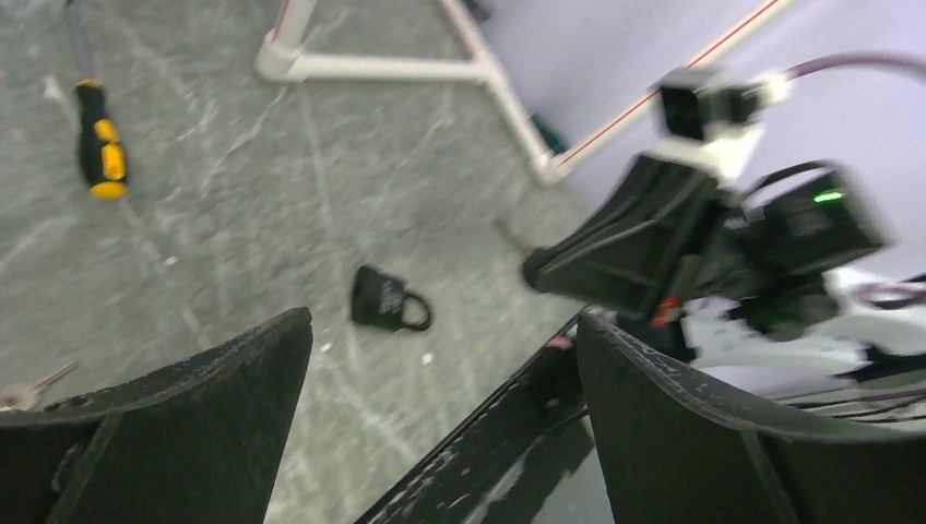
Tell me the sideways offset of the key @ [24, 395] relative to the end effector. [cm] left: 26.5 cm
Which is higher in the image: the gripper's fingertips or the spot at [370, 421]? the gripper's fingertips
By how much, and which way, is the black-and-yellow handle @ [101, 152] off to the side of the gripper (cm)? left: 26.2 cm
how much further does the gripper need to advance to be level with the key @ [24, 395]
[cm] about 3.6 cm
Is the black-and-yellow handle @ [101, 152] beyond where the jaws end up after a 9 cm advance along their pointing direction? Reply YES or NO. YES
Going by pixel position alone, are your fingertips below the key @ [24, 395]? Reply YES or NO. NO
